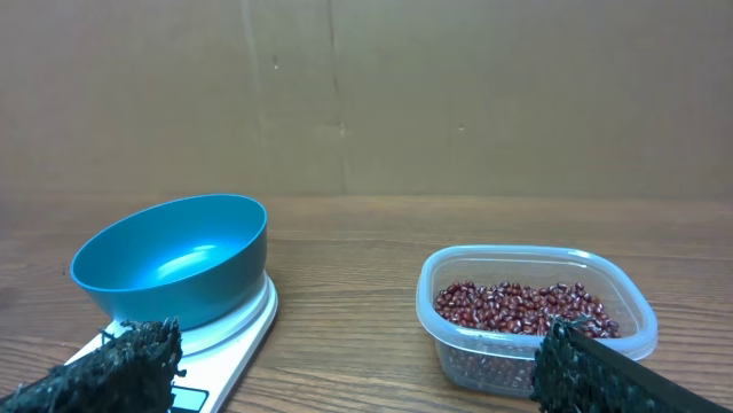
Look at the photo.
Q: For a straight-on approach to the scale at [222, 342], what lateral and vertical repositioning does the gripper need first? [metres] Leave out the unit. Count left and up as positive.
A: [+0.122, -0.168]
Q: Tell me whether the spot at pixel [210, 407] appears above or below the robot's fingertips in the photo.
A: below
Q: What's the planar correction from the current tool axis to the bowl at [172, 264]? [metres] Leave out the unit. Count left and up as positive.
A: [+0.208, -0.154]
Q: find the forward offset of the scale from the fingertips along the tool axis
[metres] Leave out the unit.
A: 0.167
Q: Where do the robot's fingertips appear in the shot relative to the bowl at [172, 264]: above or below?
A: below
